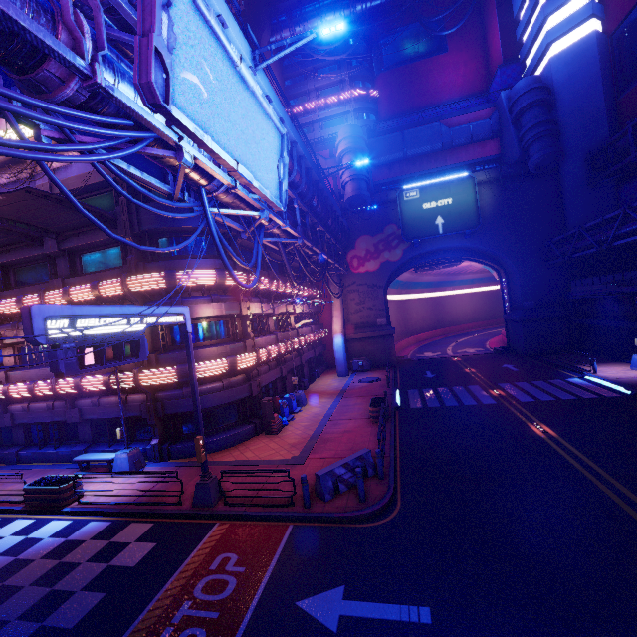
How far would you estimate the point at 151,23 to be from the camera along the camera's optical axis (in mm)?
5766

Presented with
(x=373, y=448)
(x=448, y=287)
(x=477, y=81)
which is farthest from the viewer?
(x=448, y=287)

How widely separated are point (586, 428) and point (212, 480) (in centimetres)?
1604

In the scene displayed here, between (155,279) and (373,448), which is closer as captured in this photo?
(373,448)

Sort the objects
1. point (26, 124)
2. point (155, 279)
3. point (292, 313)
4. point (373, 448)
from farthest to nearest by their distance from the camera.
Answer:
point (292, 313), point (155, 279), point (373, 448), point (26, 124)

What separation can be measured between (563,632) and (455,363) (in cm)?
2819

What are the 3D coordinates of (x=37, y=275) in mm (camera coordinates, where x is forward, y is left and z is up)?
(18766, 16567, 2551)

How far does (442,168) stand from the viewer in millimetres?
34906

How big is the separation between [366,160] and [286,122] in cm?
727

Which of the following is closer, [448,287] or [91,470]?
[91,470]

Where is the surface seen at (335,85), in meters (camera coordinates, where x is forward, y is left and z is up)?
(45.28, -2.48, 33.18)

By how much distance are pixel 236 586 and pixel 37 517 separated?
1027 cm

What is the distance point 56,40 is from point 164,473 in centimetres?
1227

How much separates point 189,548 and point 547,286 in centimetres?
3537

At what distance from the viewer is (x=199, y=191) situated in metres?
10.3

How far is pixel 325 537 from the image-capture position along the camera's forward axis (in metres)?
9.28

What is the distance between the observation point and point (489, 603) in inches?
262

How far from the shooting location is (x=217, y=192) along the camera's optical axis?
34.5 feet

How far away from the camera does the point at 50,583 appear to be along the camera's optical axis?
8.87 metres

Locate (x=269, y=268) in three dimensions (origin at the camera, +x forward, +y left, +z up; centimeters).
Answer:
(2577, 399, 407)

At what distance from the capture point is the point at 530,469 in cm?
1148

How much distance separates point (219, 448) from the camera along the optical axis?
54.3 feet

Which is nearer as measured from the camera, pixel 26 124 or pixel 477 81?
pixel 26 124
